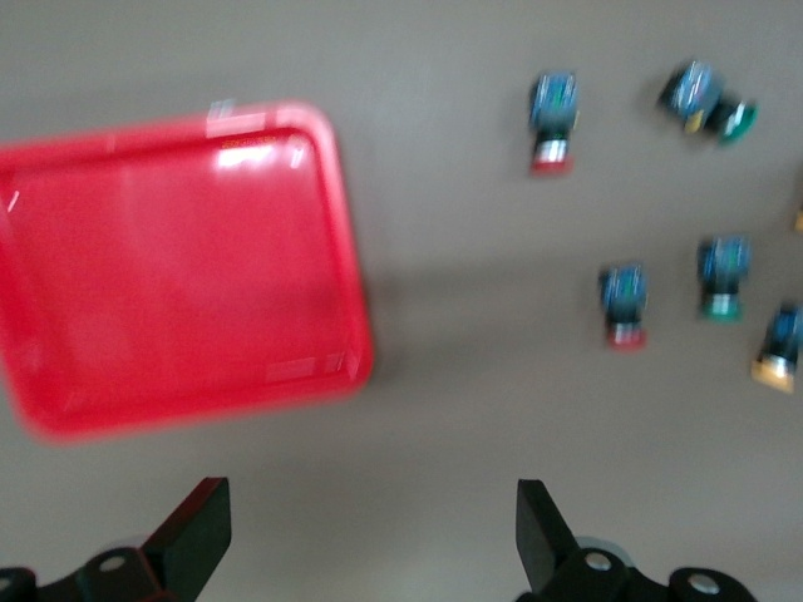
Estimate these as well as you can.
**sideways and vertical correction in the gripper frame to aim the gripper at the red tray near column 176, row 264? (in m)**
0.204 meters left / 0.076 meters up

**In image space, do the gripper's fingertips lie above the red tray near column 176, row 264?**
no

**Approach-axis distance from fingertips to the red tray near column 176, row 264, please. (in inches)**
11.6 inches

